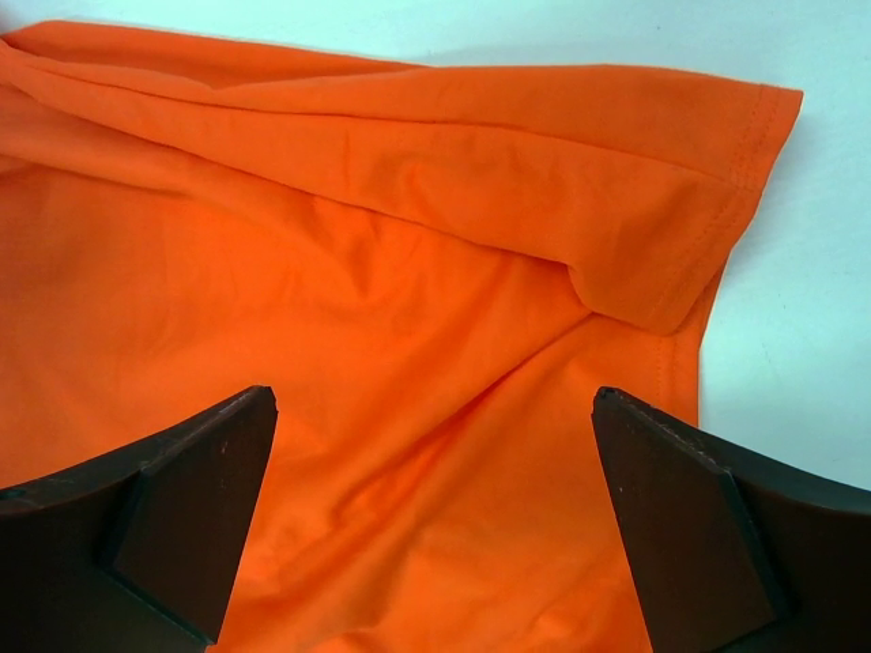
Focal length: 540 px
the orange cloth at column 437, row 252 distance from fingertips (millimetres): 118
